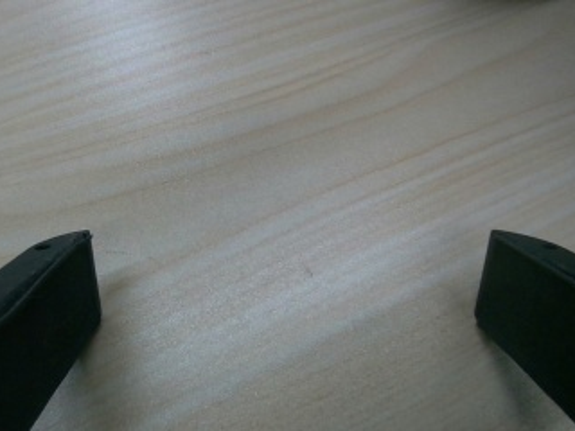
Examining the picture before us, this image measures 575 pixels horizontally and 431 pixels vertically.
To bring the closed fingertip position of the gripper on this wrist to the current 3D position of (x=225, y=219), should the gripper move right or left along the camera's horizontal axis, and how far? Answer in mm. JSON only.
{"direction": "left", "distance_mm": 17}

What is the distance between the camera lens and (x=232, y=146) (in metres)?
0.118

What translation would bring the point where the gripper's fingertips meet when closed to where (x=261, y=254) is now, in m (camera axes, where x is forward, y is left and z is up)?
(-0.011, 0.007, -0.003)

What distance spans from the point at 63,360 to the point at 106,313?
0.083 ft

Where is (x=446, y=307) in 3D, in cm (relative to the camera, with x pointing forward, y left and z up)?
(10.0, -3.9, -2.3)

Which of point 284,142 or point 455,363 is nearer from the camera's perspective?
point 455,363

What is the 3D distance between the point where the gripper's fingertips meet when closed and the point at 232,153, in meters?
0.031

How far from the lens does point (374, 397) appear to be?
89 millimetres

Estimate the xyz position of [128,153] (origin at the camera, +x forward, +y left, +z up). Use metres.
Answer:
(0.114, 0.048, 0.019)

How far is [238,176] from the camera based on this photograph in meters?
0.113

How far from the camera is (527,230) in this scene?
0.112 metres

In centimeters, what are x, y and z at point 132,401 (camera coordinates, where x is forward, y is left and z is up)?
(8.4, 3.5, -4.1)

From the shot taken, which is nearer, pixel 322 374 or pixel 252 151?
pixel 322 374

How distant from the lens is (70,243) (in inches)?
2.80

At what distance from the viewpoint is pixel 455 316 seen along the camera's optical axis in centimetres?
9.9

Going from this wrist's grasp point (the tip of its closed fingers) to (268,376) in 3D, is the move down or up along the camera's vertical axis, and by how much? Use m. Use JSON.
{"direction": "down", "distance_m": 0.029}

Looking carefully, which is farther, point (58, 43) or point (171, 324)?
point (58, 43)

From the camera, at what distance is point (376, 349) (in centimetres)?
9.4

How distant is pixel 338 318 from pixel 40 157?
9.8 centimetres

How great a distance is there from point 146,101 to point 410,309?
0.330 feet

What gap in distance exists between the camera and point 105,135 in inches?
4.58

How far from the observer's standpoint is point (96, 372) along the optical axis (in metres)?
0.086

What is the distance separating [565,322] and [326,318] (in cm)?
4.7

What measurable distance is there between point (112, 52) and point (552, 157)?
0.148m

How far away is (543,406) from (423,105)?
0.089 m
